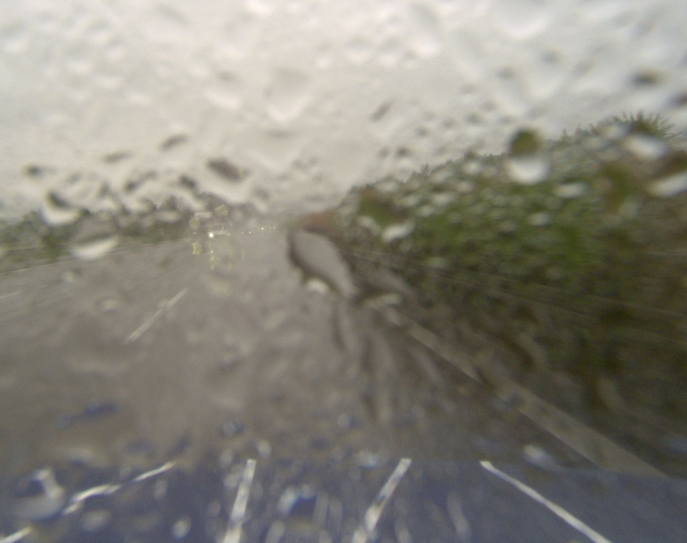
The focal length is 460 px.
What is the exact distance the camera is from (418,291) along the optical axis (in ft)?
32.1

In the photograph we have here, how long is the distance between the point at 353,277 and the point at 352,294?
2.16 meters

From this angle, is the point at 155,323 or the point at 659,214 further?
the point at 155,323

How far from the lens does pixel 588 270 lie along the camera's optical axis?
4.75 m

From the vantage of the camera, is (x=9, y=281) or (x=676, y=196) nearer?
(x=676, y=196)

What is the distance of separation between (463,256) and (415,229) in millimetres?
2191

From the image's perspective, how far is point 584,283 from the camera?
477 centimetres

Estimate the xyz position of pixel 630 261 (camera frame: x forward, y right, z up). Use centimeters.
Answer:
(472, 247, 13)

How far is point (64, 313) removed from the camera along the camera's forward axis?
8.45 metres

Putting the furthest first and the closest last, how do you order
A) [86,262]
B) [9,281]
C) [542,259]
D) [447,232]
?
[86,262], [9,281], [447,232], [542,259]

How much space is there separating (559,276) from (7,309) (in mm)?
9861

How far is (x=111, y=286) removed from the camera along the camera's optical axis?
1207 cm

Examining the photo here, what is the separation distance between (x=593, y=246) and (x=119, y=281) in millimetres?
12415

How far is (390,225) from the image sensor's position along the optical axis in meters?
11.1

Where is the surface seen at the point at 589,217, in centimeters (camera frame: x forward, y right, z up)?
(498, 229, 56)

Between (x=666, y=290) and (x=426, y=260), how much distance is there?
5196 millimetres

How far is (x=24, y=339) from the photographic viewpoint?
6356 millimetres

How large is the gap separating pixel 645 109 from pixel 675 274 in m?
45.4

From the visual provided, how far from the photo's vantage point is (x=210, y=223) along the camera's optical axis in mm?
61480

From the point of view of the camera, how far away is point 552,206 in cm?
549

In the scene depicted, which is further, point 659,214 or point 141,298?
point 141,298

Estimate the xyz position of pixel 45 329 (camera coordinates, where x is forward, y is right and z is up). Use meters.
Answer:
(7.06, -5.13, -1.02)

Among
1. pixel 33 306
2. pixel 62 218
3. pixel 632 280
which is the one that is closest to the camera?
pixel 632 280
